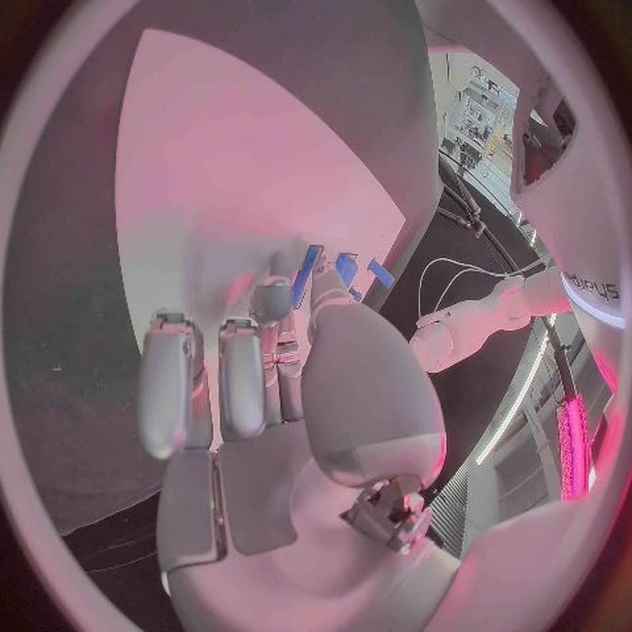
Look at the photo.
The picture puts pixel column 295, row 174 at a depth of 3.7 inches.
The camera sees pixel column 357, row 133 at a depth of 4.1 inches.
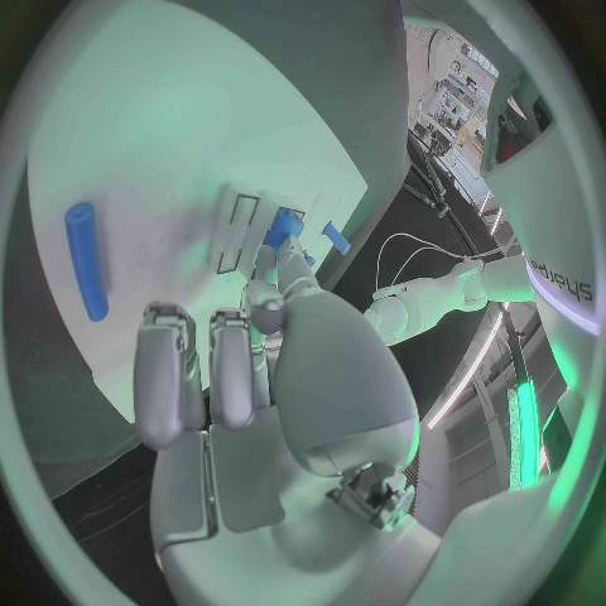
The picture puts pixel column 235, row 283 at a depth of 6.6 inches.
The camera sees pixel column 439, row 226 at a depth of 21.4 inches.
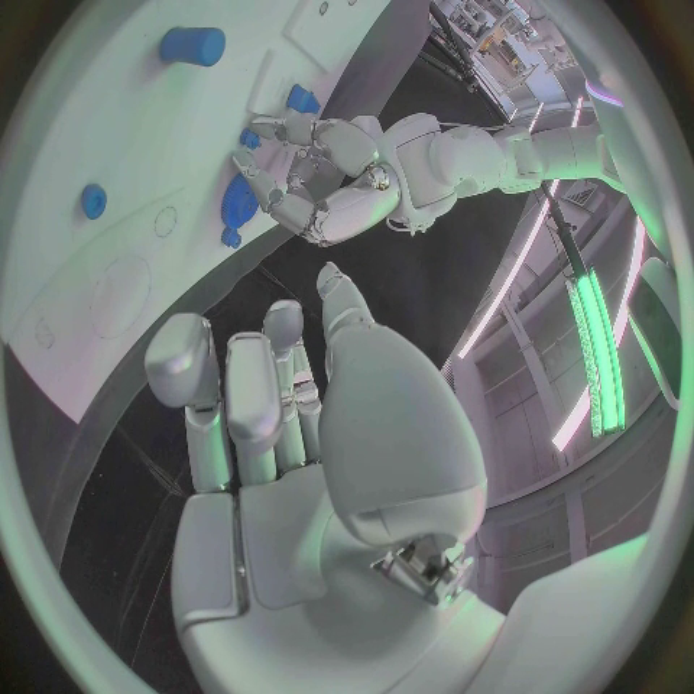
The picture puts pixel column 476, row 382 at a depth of 84.0 inches.
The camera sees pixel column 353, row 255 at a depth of 38.6 inches.
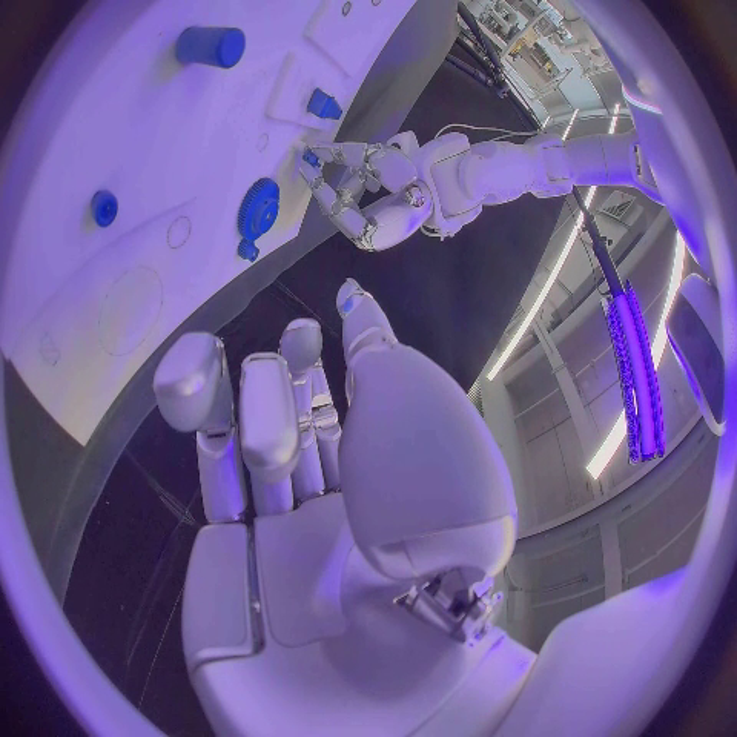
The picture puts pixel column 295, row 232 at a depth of 13.5 inches.
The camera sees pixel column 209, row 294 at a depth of 7.8 inches.
